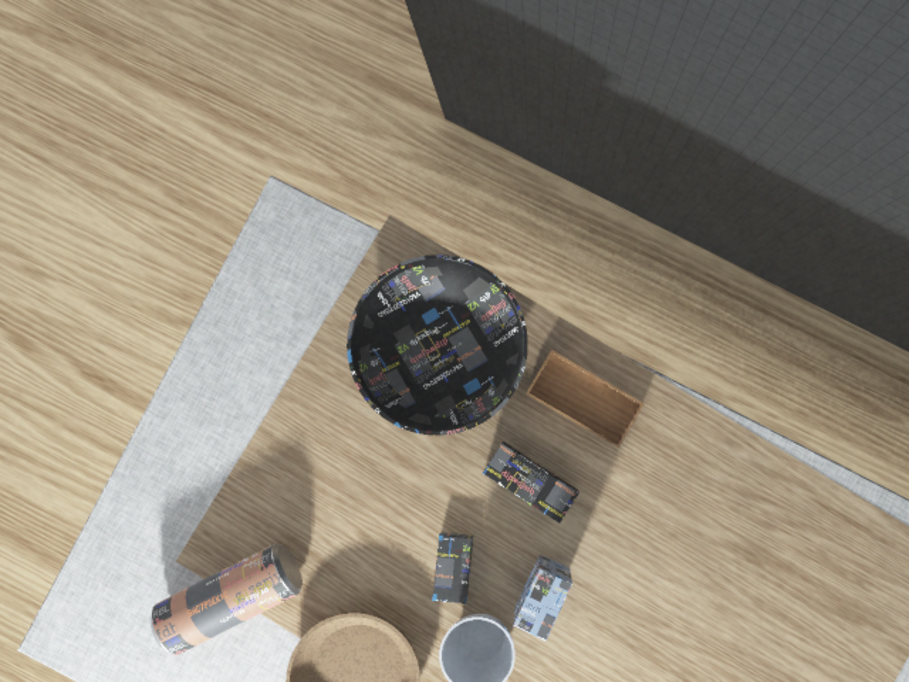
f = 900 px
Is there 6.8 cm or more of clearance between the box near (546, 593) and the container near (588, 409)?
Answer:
Yes
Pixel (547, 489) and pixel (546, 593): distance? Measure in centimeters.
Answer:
9.9 cm
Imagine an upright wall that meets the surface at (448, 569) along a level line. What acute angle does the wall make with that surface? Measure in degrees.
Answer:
90°
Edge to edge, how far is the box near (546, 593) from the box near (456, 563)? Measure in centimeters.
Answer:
4.8 cm
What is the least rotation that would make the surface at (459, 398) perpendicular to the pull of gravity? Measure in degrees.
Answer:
40°
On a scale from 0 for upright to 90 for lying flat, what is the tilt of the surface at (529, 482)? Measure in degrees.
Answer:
90°
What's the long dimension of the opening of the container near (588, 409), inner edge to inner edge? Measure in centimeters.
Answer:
10.0 cm
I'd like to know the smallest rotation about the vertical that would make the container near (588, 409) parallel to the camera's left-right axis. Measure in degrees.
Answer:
31°
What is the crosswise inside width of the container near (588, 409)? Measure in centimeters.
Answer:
4.5 cm
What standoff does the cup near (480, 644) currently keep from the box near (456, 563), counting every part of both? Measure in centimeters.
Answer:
1.1 cm
